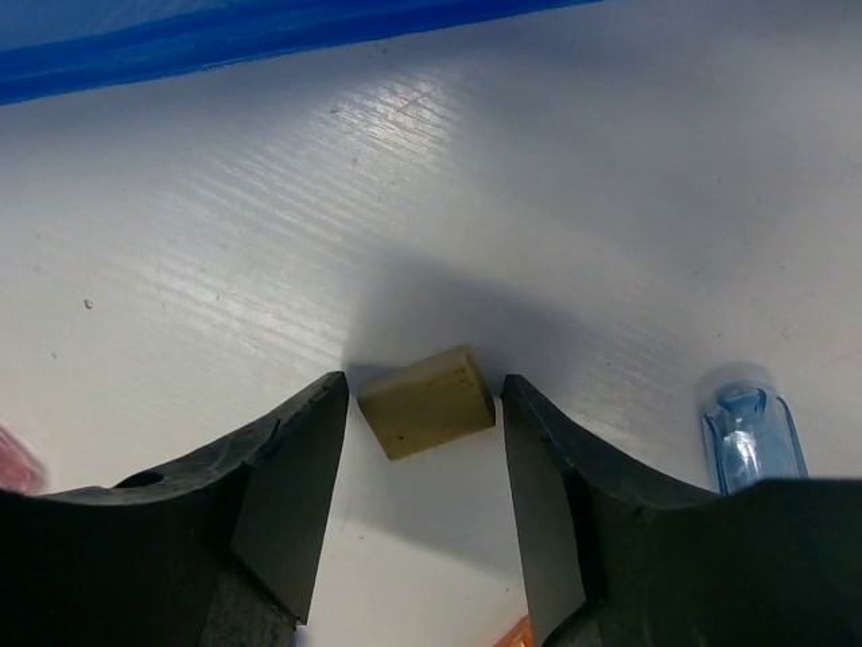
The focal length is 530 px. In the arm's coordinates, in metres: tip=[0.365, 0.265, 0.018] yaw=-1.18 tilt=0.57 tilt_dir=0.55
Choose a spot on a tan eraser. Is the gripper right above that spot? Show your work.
Tan eraser: pixel (423, 405)
Going straight down, the gripper lands at: (422, 387)
Error right in the picture ≈ 0.001 m
Error up in the picture ≈ -0.001 m
Picture right, in the arm's axes = (cos(yaw), sin(yaw)) = (cos(-1.18), sin(-1.18)) = (0.381, -0.925)
Picture up, in the arm's axes = (-sin(yaw), cos(yaw)) = (0.925, 0.381)
Move = error right × picture right + error up × picture up = 0.001 × (0.381, -0.925) + (-0.001) × (0.925, 0.381) = (-0.001, -0.001) m
Target = tip + move = (0.365, 0.265) + (-0.001, -0.001) = (0.364, 0.264) m
Length of the move = √((-0.001)² + (-0.001)²) = 0.001 m
Lined up (within 0.02 m)? 0.001 < 0.02, so yes
